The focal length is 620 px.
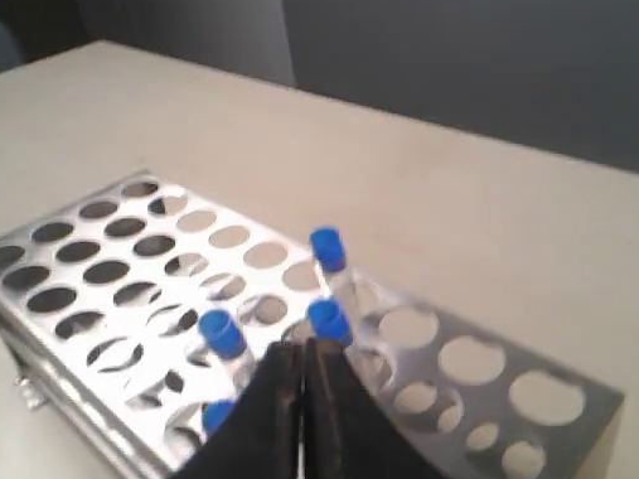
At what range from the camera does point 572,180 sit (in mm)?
460

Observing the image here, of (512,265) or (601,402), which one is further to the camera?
(512,265)

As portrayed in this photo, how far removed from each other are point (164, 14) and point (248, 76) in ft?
1.01

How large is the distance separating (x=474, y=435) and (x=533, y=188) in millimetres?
301

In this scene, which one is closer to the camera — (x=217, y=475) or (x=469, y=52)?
(x=217, y=475)

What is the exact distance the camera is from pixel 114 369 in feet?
0.75

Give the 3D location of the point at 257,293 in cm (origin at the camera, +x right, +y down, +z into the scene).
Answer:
(-2.6, 2.2, 25.9)

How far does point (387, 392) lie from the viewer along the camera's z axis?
20.5cm

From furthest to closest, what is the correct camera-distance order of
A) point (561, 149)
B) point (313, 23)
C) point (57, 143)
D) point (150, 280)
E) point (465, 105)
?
point (313, 23), point (465, 105), point (561, 149), point (57, 143), point (150, 280)

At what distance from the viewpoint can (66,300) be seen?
0.887 ft

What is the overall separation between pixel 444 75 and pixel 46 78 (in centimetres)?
54.9

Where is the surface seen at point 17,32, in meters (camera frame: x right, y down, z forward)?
(-0.807, -0.553, 1.639)

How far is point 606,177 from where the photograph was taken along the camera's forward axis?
0.46 m

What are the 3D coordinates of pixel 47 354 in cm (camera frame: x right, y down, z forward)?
(-10.9, 4.6, 25.0)

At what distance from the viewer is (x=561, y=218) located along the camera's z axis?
0.42 meters

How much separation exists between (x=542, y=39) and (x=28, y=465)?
718mm

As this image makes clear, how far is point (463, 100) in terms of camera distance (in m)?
0.91

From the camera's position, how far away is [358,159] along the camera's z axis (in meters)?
0.52

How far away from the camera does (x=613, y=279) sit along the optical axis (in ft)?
1.21

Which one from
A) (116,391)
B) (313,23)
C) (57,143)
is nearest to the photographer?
(116,391)

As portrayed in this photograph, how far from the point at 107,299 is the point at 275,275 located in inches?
2.83

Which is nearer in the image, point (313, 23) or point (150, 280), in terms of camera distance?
point (150, 280)

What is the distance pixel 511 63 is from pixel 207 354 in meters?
0.71
